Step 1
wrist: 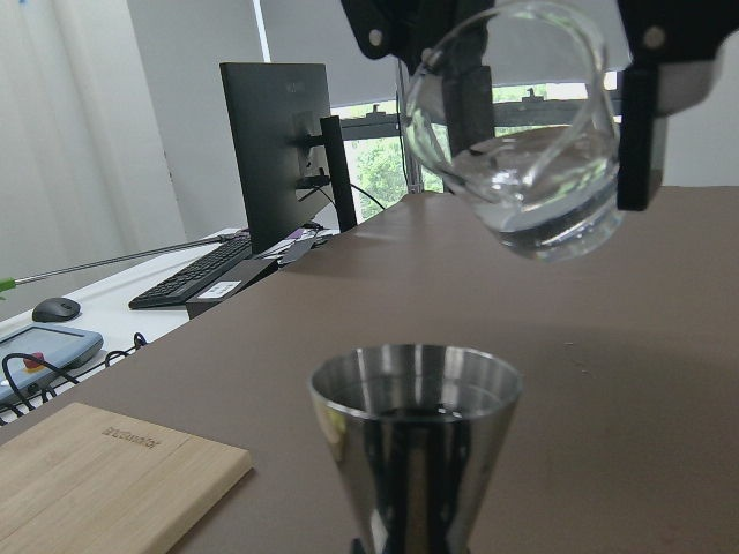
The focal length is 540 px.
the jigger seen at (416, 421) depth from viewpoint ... 0.09 m
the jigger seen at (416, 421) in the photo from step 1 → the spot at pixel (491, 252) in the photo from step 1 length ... 0.81 m
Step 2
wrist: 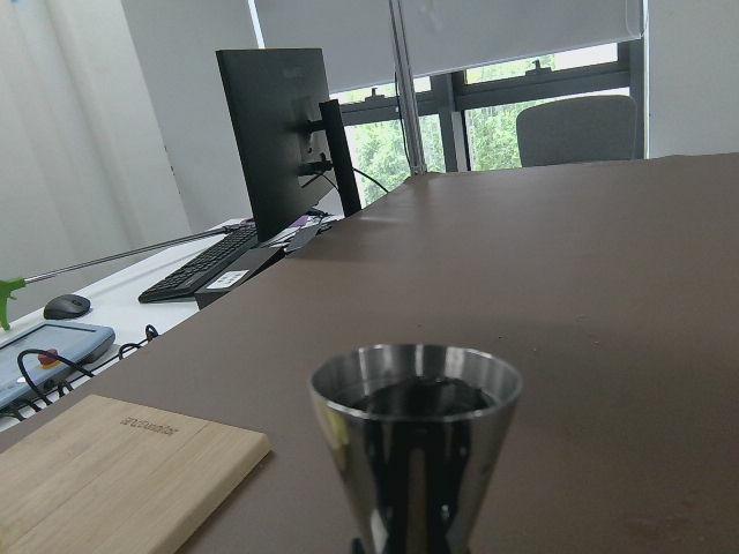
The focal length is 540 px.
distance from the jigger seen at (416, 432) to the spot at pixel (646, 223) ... 0.79 m
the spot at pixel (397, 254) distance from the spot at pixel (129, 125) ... 1.86 m
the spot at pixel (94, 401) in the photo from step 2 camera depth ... 0.54 m
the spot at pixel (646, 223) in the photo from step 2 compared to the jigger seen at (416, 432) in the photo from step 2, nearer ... the jigger seen at (416, 432) in the photo from step 2
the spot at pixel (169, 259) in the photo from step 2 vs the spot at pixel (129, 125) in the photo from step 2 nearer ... the spot at pixel (169, 259) in the photo from step 2
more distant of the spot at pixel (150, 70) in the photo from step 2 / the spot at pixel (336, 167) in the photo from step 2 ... the spot at pixel (150, 70) in the photo from step 2
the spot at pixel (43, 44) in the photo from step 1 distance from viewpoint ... 2.15 m
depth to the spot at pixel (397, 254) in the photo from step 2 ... 0.85 m
